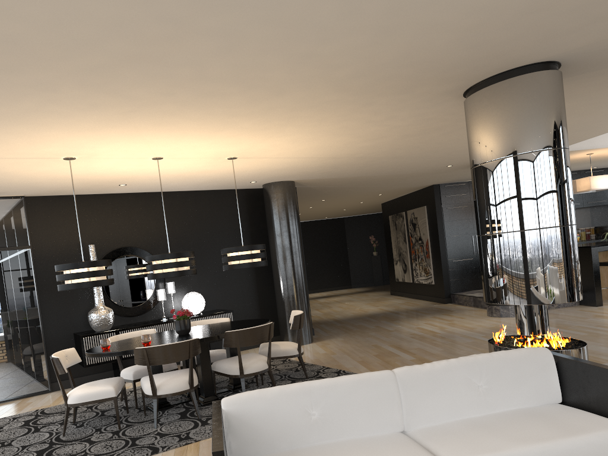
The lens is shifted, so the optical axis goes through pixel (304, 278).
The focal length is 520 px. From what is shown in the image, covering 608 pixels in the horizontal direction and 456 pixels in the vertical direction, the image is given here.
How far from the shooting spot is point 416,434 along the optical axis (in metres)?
2.78

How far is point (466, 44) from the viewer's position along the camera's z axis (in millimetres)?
3416

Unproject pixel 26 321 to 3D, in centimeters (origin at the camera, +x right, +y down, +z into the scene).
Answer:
(-380, 59, 718)

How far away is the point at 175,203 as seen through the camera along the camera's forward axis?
833cm

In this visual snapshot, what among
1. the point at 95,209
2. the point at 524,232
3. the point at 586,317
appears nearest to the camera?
the point at 524,232

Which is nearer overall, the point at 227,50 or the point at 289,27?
the point at 289,27

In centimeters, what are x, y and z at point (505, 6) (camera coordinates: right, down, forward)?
(112, -151, 292)

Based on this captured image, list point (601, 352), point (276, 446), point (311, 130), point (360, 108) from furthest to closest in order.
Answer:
point (601, 352) > point (311, 130) > point (360, 108) > point (276, 446)

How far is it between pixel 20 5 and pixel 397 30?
1967mm

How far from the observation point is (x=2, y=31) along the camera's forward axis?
8.30ft

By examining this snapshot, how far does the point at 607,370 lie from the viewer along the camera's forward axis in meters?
2.65

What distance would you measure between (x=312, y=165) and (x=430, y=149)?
1.65m

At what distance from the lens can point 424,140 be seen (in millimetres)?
6528

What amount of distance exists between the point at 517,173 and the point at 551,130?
1.27 feet

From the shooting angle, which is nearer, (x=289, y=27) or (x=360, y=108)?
(x=289, y=27)

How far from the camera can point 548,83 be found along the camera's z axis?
3968 millimetres

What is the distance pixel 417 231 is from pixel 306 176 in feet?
17.7

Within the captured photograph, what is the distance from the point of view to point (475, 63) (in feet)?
12.6

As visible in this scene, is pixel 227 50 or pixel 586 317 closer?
pixel 227 50

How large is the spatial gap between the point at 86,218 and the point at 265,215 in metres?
2.95

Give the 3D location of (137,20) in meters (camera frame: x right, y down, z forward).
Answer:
(-0.82, -1.27, 2.58)

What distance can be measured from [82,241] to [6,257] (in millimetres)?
990

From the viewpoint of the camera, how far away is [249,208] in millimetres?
9020
